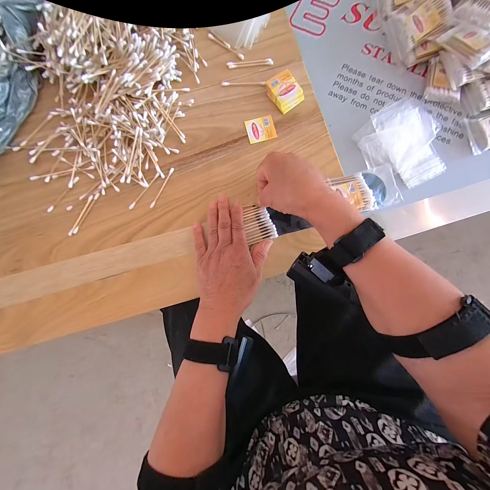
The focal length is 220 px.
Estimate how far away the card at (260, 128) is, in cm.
34.0
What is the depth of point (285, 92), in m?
0.33
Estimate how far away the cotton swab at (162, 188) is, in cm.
33.6
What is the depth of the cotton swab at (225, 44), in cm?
35.3
